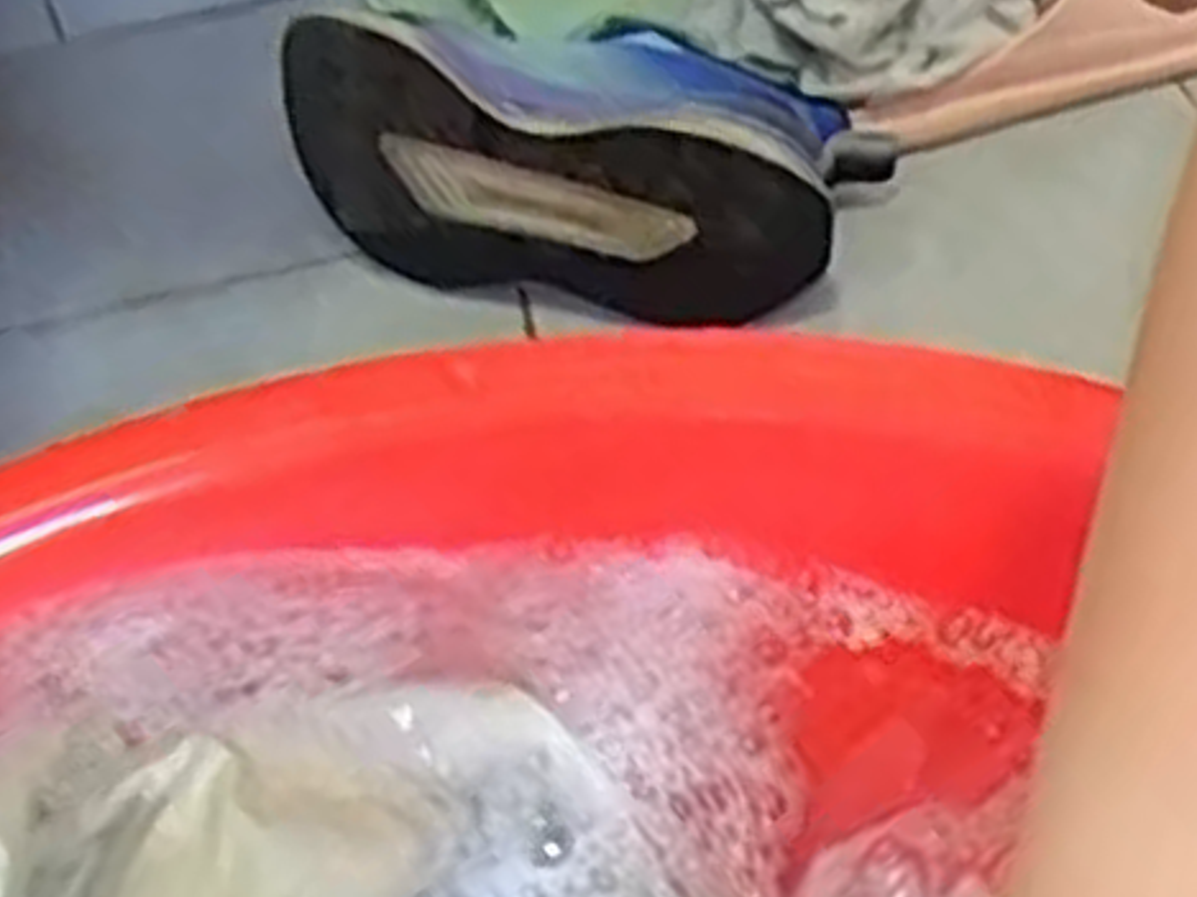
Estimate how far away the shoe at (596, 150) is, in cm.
72.3
